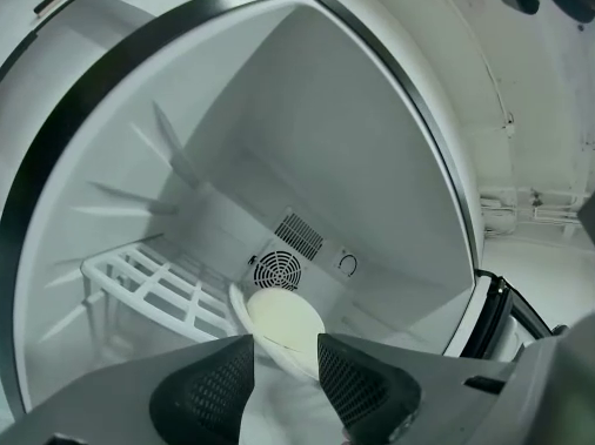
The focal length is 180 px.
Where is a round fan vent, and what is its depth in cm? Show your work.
Position in the image: (275, 270)
Endpoints: (254, 268), (301, 271)
Size in pixels = sqrt((301 - 254)^2 + (271 - 268)^2) = 47 px
Physical size: about 7.9 cm
Depth = focal length * physical size / size in pixels = 180 * 7.9 / 47 = 30.3 cm
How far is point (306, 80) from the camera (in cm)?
10.0
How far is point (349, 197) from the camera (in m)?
0.21
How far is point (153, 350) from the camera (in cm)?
22.2
